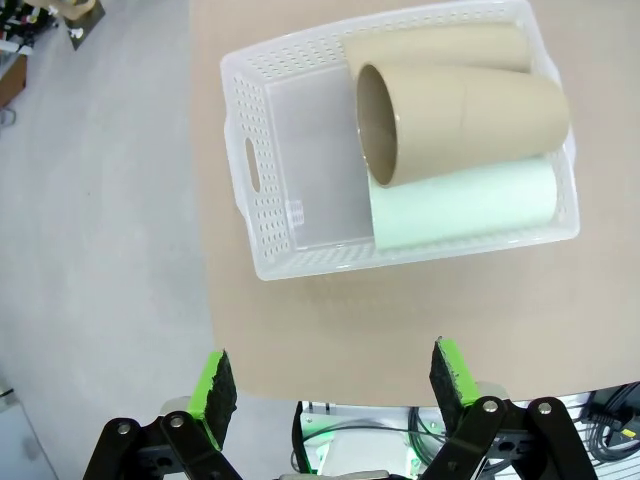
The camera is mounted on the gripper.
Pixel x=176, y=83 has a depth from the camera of 134.8 cm.
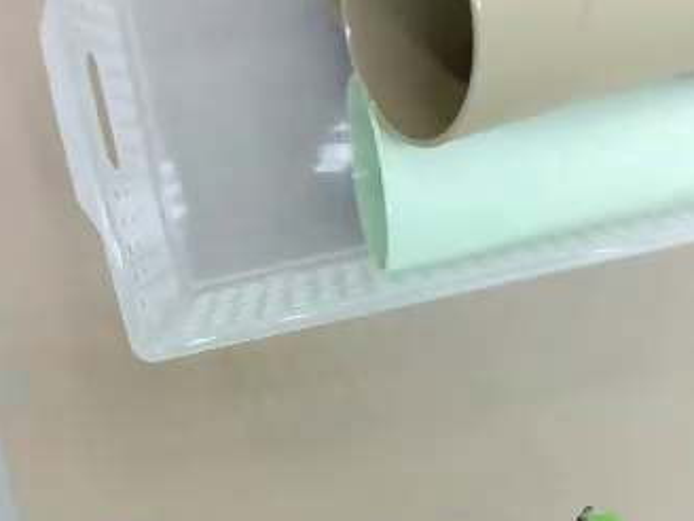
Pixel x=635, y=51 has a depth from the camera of 25.5 cm.
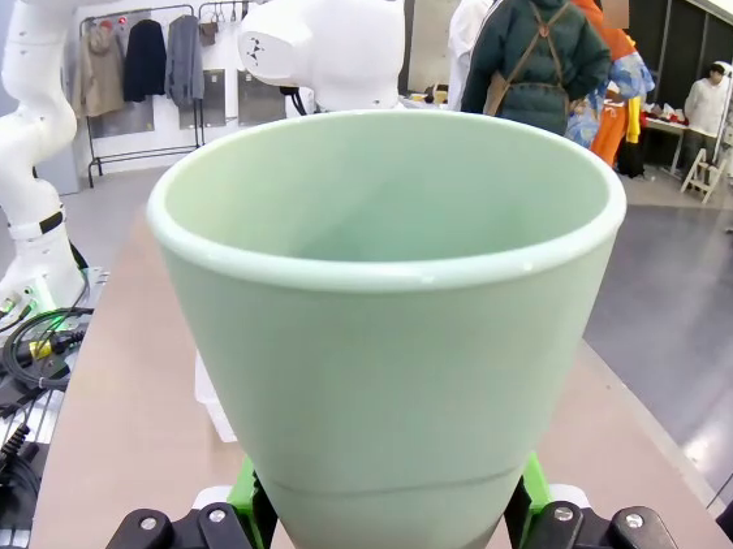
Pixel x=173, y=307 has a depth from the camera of 58.2 cm.
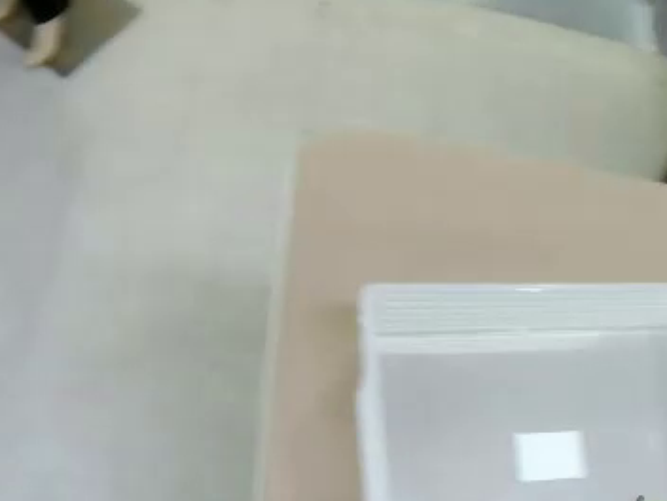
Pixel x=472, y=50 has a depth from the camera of 171.8 cm.
